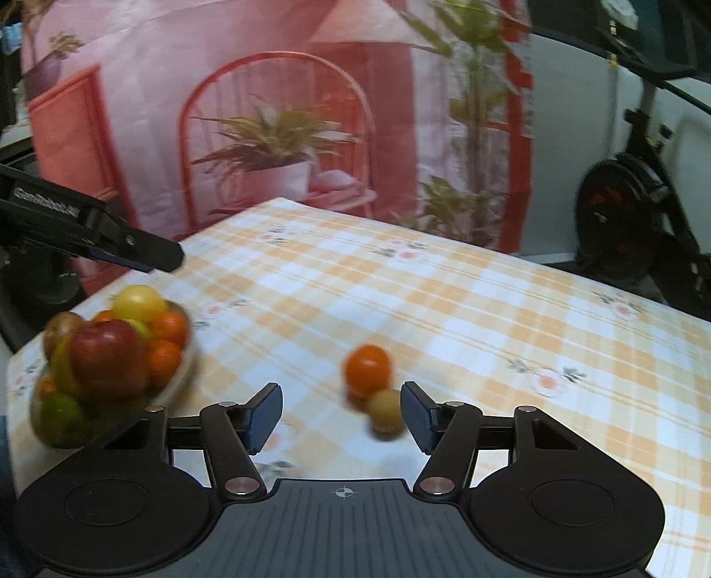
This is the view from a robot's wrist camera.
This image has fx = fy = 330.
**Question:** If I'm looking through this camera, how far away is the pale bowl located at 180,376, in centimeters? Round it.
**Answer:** 23 cm

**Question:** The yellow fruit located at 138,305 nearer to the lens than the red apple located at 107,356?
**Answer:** no

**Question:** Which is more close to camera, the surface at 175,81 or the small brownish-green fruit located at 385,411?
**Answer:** the small brownish-green fruit located at 385,411

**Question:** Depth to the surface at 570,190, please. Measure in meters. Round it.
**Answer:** 1.11 m

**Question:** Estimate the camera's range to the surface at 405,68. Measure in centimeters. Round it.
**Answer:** 57 cm

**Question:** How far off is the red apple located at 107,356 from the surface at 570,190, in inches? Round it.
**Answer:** 62 in

